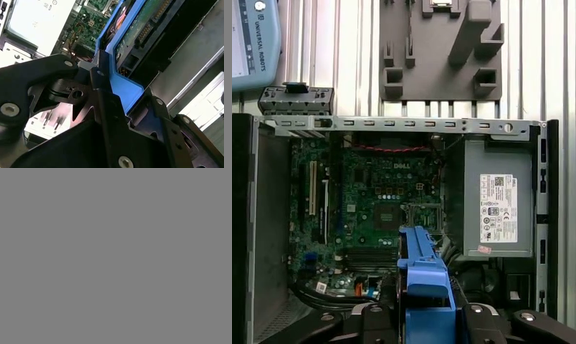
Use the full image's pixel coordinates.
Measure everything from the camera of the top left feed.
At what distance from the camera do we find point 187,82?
13.86 inches

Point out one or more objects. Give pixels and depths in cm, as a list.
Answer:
- disk (157, 8): 11.7 cm
- blue carrier (121, 86): 12.9 cm

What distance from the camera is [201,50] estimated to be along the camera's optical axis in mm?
389

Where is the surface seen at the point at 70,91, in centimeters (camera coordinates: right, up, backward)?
(-2.3, -0.4, -10.5)

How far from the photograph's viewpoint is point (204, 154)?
103mm

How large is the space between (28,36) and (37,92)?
0.813 ft

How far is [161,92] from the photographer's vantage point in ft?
1.444

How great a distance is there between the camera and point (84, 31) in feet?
1.457

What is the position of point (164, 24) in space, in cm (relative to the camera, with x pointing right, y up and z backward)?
(3.2, 3.6, -11.8)

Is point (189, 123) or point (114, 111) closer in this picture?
point (114, 111)

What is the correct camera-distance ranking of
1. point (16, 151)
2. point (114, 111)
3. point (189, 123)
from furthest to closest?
point (189, 123) → point (114, 111) → point (16, 151)

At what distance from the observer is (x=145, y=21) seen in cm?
12.4

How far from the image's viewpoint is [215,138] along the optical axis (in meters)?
1.913

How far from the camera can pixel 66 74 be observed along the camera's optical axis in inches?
3.99

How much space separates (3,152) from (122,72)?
90mm

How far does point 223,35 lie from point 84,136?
1.150ft

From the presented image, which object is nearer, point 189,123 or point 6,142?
point 6,142

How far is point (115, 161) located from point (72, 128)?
0.075 feet
